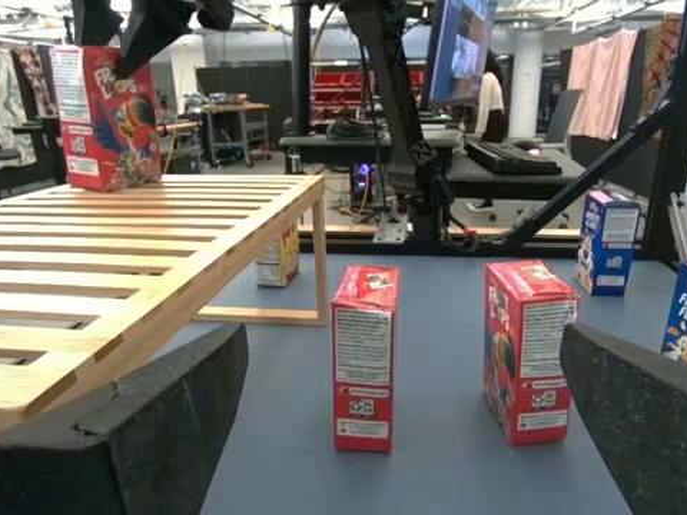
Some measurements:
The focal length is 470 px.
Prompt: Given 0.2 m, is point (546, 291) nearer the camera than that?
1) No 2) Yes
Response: 1

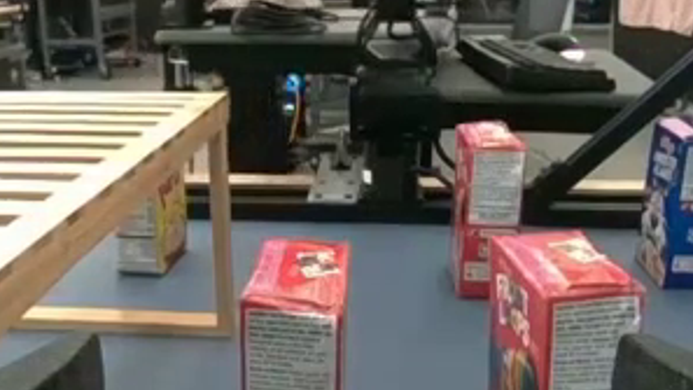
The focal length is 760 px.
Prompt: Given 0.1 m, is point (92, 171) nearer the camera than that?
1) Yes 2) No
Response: 2

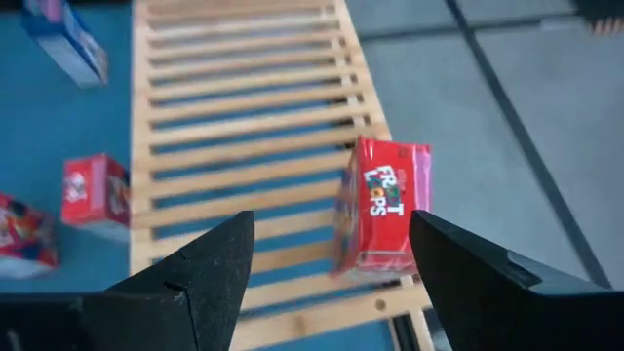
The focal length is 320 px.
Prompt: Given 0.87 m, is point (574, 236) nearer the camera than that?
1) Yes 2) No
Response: 2

